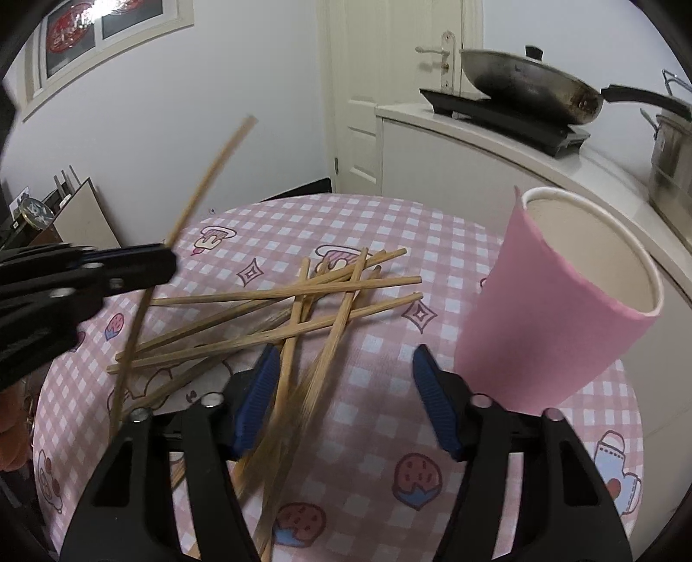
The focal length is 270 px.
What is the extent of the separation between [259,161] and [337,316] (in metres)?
1.484

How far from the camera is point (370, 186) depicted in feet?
4.591

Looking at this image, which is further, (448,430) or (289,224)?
(289,224)

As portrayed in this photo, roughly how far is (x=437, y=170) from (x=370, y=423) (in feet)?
1.314

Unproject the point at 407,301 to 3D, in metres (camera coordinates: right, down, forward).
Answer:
(0.042, 0.013, 0.179)

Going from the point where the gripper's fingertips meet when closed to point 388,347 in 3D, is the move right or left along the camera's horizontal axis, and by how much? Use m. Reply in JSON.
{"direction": "right", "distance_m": 0.026}

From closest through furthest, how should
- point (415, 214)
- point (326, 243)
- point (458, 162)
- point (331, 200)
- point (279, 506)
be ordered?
point (279, 506) → point (326, 243) → point (415, 214) → point (331, 200) → point (458, 162)

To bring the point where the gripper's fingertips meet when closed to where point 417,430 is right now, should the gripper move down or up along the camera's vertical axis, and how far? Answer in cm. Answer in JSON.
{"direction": "down", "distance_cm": 4.5}

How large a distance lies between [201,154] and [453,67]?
4.055 ft

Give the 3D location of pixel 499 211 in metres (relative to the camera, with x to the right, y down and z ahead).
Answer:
(0.226, -0.102, 0.335)

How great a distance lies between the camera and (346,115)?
1243 millimetres

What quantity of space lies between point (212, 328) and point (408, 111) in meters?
0.467

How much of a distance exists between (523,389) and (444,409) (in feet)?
0.167

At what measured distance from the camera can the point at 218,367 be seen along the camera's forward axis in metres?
0.158

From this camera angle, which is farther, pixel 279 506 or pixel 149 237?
pixel 149 237

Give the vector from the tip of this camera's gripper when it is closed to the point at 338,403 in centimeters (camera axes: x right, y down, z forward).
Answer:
(-0.5, 3.3, 1.2)

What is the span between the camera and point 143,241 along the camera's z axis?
1210mm

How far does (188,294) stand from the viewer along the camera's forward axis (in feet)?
0.681

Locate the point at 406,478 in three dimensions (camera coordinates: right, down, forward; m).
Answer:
(0.032, 0.101, 0.107)

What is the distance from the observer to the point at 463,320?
0.175 m

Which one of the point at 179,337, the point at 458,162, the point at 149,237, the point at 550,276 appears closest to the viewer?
the point at 550,276

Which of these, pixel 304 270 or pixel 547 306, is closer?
pixel 547 306

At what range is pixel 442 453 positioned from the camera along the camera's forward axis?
0.115 m

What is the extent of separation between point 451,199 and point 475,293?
0.883 ft

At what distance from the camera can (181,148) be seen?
1.063 m

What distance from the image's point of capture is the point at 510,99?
32.3 centimetres

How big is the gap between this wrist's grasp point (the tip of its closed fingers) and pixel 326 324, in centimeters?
3.6
